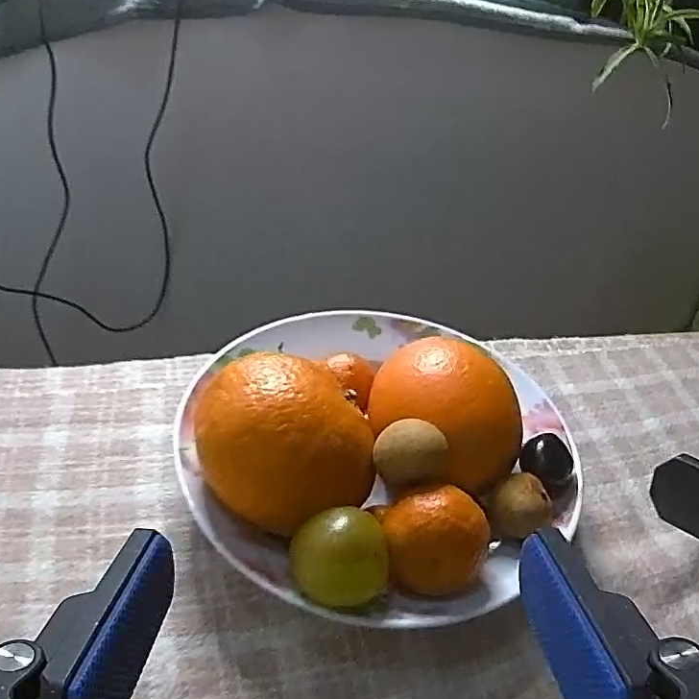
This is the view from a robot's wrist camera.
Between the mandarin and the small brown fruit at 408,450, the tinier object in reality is the small brown fruit.
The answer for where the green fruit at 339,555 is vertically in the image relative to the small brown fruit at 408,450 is down.
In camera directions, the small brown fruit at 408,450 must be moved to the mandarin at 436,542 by 8mm right, 29mm down and 15mm back.
